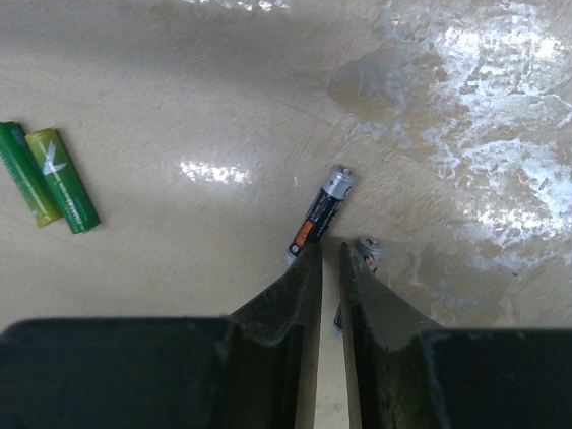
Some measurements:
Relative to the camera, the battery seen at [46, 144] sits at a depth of 155 millimeters.
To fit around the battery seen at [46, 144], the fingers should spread 12 millimeters.
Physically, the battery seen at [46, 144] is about 43 millimeters in length.
